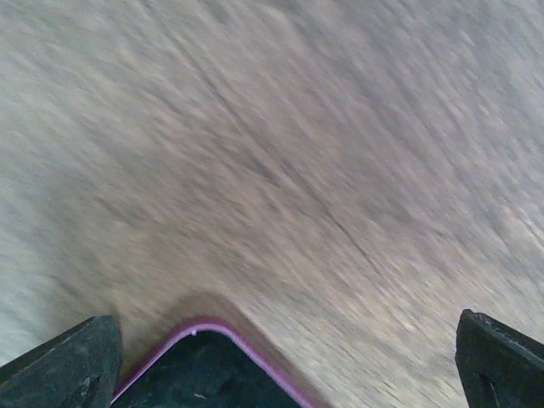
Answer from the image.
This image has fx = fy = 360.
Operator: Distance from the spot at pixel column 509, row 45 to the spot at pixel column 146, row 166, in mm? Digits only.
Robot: 128
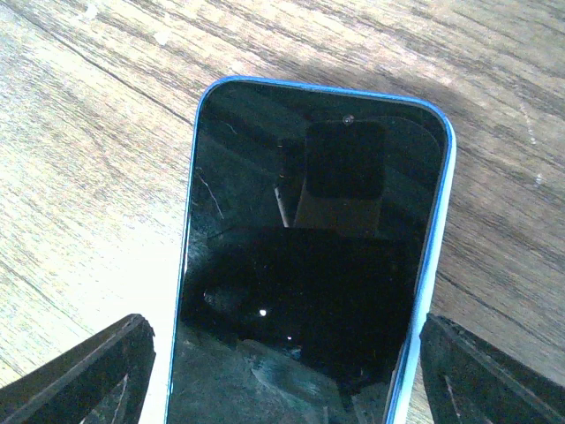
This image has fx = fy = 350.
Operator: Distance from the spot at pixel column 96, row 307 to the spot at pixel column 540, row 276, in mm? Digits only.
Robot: 162
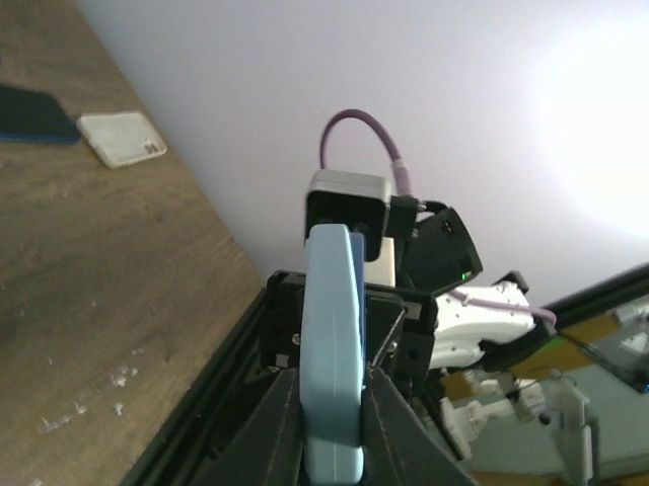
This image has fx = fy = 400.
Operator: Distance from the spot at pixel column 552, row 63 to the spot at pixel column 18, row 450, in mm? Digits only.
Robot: 807
